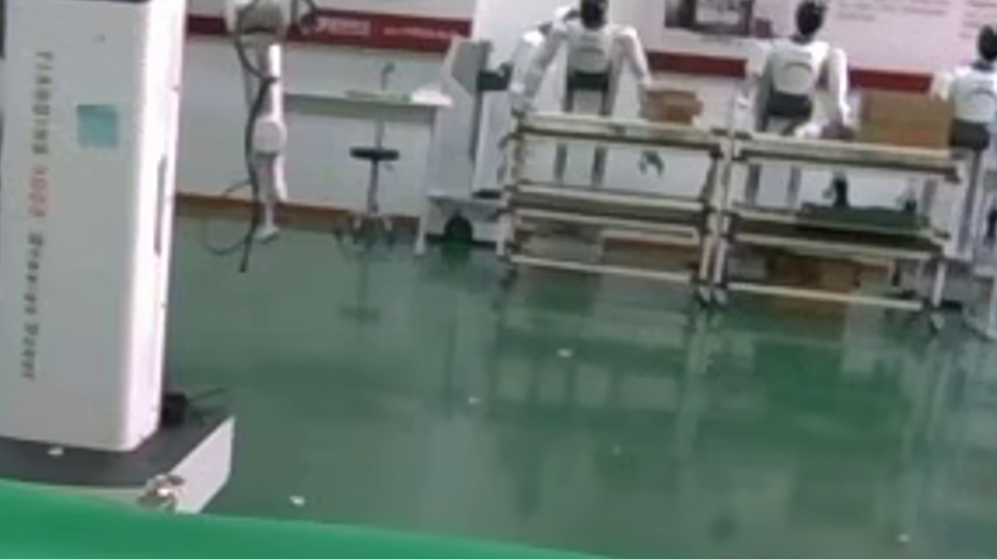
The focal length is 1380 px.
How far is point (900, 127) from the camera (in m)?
5.659
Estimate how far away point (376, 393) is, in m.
4.174
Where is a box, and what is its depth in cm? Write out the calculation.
Pixel: (897, 117)
Endpoints: (863, 115), (950, 126)
Size in the image = √((950 - 863)² + (126 - 115)²) = 88 px
Physical size ≈ 34.2 cm
Distance from the camera = focal length · physical size / size in the image = 1380 · 34.2 / 88 = 536.3 cm
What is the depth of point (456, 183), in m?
6.321
